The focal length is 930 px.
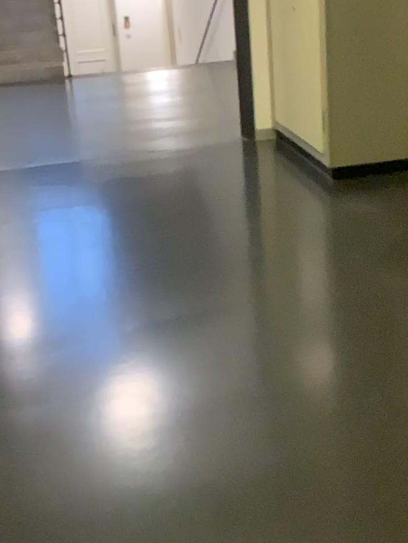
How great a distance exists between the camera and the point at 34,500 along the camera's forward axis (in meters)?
2.57

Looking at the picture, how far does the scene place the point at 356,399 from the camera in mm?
2957

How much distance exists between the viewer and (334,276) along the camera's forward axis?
3.95m

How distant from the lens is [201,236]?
15.0ft

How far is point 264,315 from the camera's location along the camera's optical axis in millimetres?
3623

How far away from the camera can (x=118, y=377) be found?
3221 mm

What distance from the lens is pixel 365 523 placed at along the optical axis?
2364mm

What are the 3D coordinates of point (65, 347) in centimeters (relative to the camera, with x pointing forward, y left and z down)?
(348, 52, 28)

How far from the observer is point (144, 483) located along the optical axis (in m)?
2.62

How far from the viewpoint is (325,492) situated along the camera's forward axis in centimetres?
251
